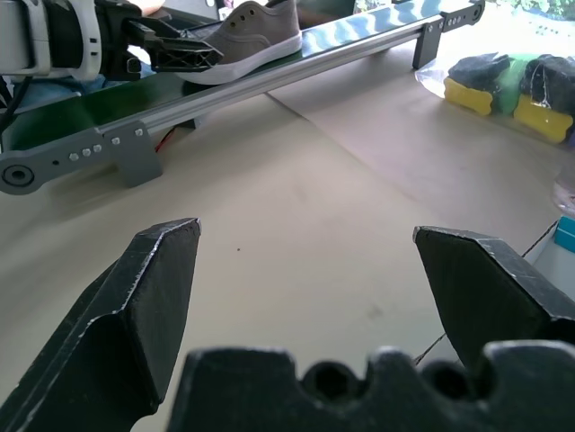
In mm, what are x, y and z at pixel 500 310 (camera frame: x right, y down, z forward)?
(41, 18, 67)

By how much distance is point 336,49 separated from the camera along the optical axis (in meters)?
0.445

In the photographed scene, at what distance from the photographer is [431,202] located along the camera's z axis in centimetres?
33.5

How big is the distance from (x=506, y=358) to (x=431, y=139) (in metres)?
0.405

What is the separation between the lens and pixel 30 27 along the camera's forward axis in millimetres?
276

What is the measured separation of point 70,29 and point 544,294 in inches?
14.02

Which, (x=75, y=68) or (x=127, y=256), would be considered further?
(x=75, y=68)

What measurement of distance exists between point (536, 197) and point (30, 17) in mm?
459

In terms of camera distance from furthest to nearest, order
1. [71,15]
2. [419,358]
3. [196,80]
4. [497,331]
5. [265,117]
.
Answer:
[265,117], [196,80], [71,15], [419,358], [497,331]

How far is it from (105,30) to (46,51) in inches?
1.98

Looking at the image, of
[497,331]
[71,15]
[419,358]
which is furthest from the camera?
[71,15]

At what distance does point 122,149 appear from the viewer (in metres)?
0.337

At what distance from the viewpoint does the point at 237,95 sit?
39.3 centimetres

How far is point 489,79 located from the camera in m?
0.421

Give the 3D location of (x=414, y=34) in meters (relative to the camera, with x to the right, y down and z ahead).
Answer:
(0.186, -0.259, 0.509)

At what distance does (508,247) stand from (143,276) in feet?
0.239

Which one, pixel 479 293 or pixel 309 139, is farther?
pixel 309 139

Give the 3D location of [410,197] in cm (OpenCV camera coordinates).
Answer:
(12.0, -1.6, 34.2)

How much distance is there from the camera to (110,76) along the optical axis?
324mm

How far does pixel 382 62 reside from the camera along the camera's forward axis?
0.580 metres

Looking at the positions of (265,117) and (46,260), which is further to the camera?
(265,117)

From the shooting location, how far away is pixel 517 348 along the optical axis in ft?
0.162
